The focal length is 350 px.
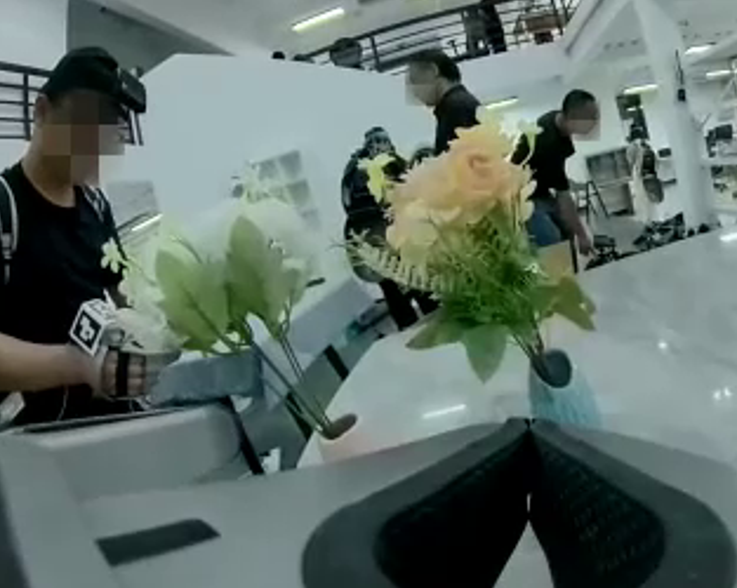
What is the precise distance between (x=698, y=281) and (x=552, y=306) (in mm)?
481

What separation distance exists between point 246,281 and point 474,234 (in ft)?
0.464

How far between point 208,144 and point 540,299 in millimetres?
4449

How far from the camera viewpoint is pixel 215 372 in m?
1.304

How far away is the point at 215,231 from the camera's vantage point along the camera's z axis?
21.9cm

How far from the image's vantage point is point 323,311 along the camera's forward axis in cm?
150.1

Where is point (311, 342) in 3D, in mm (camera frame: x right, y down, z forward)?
(-208, 174, 1389)

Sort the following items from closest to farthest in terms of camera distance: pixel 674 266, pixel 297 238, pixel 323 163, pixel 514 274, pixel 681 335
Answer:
pixel 514 274, pixel 297 238, pixel 681 335, pixel 674 266, pixel 323 163

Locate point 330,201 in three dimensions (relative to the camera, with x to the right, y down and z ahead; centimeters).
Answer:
(-41.7, -94.2, 380.0)

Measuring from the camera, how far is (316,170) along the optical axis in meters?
3.769

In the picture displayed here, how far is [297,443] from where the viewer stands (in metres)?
2.075

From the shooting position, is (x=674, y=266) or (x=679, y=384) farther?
(x=674, y=266)

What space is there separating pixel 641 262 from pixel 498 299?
25.09 inches

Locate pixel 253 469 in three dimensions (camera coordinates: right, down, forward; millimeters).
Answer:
(-566, 786, 1685)

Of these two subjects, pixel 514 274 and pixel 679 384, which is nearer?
pixel 514 274

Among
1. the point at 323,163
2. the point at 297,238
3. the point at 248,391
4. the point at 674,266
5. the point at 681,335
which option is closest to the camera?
the point at 297,238

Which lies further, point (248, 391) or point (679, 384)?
point (248, 391)

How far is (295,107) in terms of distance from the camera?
3.716 metres

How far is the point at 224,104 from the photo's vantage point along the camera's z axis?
3826mm

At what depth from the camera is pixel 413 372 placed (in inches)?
23.94

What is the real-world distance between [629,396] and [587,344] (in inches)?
5.66

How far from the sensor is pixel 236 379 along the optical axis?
1.258 meters

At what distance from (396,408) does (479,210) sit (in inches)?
15.26
